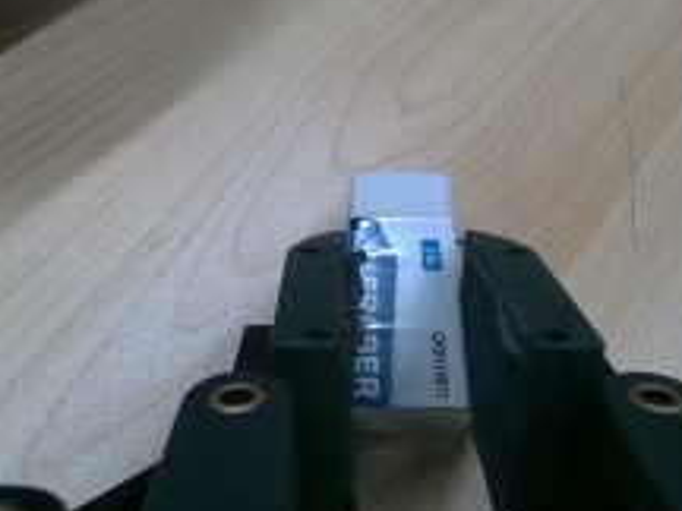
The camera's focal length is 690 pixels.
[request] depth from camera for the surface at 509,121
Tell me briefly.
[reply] 0.146 metres, roughly.
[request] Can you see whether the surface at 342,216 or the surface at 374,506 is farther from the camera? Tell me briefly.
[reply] The surface at 342,216, I'd say.
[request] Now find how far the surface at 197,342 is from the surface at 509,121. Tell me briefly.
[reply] About 0.080 metres, straight-line.
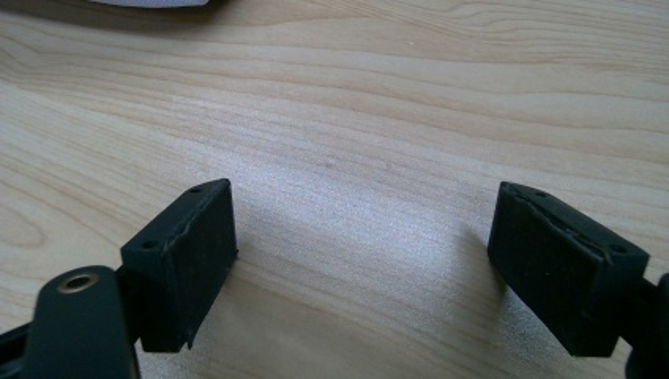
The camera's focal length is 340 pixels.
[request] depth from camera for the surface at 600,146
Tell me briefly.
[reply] 0.120 metres, roughly.
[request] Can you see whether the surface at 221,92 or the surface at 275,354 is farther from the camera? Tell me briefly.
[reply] The surface at 221,92, I'd say.
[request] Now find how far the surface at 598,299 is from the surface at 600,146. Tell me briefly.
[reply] About 0.084 metres, straight-line.
